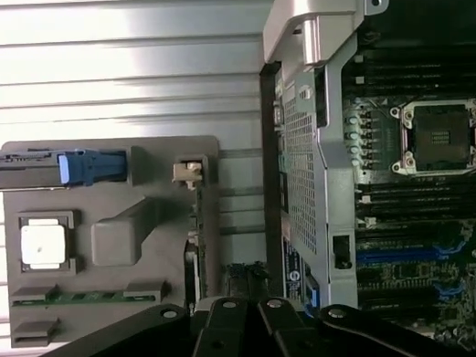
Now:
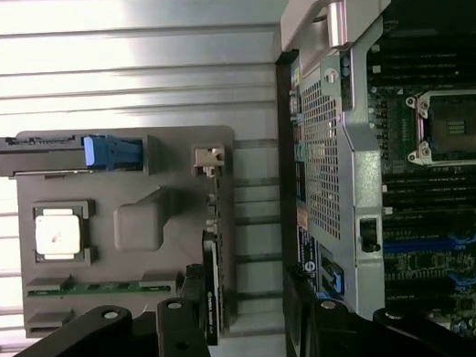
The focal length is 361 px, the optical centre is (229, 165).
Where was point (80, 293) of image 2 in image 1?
[65, 303]
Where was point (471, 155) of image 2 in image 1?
[455, 165]
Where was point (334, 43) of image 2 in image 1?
[309, 60]
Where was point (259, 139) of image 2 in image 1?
[244, 148]
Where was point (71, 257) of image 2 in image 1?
[57, 266]
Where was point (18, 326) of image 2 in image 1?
[4, 335]
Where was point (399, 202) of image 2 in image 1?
[383, 212]
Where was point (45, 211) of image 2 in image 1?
[30, 221]
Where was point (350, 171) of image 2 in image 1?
[323, 188]
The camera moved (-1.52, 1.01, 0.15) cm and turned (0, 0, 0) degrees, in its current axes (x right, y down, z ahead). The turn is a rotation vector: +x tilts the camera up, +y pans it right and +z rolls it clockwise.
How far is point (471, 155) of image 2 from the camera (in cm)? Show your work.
Match in image 1: (455, 165)
Lens distortion: small
With the camera's turn undone = (455, 165) rotated by (0, 0, 0) degrees = (455, 165)
Parallax in x = 455 - 471 = -16 px
Pixels from centre = 455 - 229 = 226 px
Depth = (focal length * move right - pixels from centre * move ahead) / parallax = (361 * (-1.52) - 226 * 0.15) / (-16) = (-548.72 - 33.9) / (-16) = -582.62 / (-16) = 36.4 cm
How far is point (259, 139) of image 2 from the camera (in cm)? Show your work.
Match in image 1: (244, 148)
Lens distortion: small
With the camera's turn undone = (244, 148) rotated by (0, 0, 0) degrees = (244, 148)
Parallax in x = 244 - 259 = -15 px
Pixels from centre = 244 - 229 = 15 px
Depth = (focal length * move right - pixels from centre * move ahead) / parallax = (361 * (-1.52) - 15 * 0.15) / (-15) = (-548.72 - 2.25) / (-15) = -550.97 / (-15) = 36.7 cm
